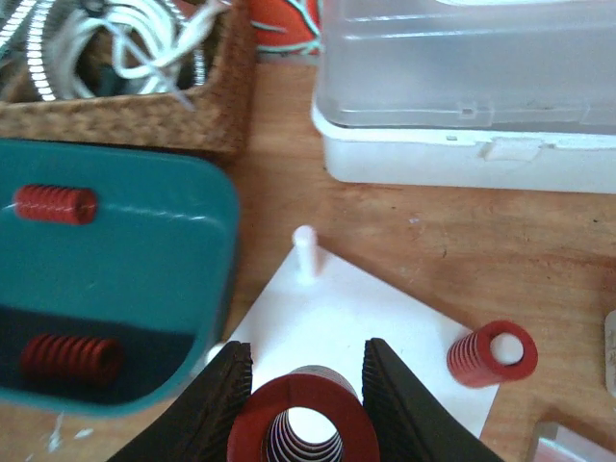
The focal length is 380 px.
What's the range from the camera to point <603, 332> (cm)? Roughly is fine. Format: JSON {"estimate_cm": 25}
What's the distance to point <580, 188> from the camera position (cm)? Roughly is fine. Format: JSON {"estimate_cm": 29}
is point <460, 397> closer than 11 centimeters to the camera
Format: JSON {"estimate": false}
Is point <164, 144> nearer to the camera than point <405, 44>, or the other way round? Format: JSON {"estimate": "point <405, 44>"}
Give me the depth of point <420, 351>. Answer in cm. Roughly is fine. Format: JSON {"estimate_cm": 24}
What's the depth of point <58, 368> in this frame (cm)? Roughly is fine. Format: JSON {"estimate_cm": 23}
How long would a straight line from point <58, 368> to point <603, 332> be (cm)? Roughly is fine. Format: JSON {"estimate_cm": 36}
